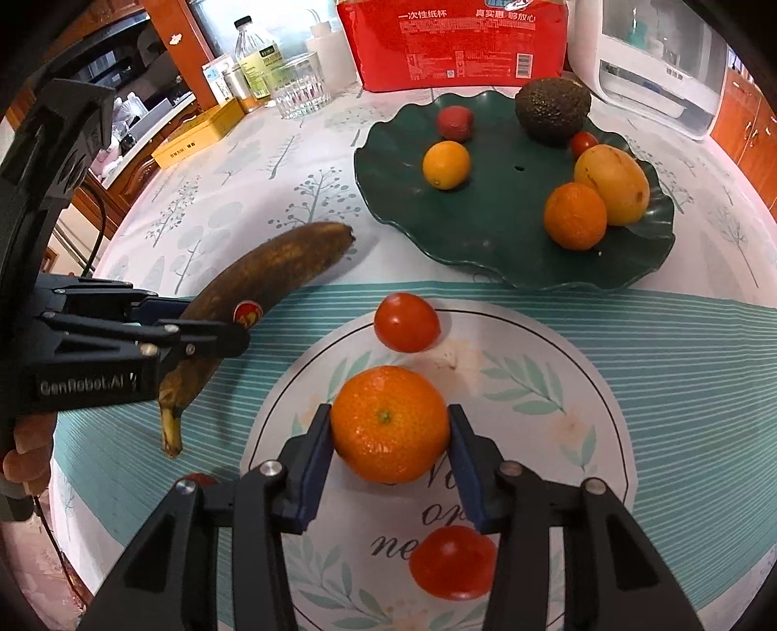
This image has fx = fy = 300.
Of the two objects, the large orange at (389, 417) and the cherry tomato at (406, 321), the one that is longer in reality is the large orange.
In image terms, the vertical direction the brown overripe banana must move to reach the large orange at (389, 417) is down.
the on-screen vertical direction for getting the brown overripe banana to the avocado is up
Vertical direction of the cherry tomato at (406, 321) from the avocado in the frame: down
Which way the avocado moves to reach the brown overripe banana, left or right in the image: left.
